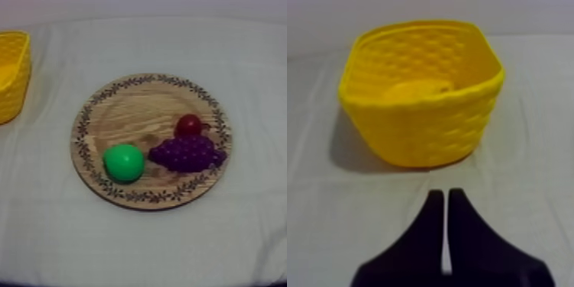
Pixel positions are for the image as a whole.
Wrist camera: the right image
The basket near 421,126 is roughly 18.2 cm across.
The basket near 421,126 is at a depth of 31.5 cm.
